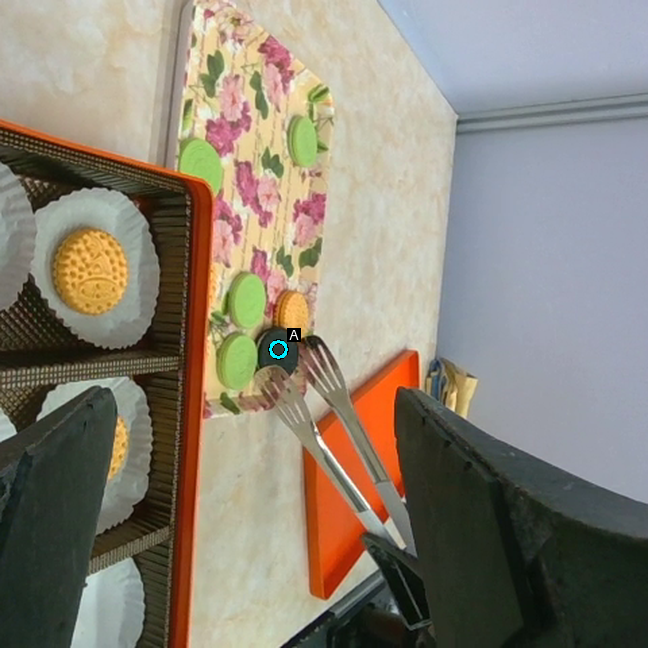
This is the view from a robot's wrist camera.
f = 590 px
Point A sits 498 millimetres from the camera.
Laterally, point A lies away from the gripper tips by 22 millimetres right.
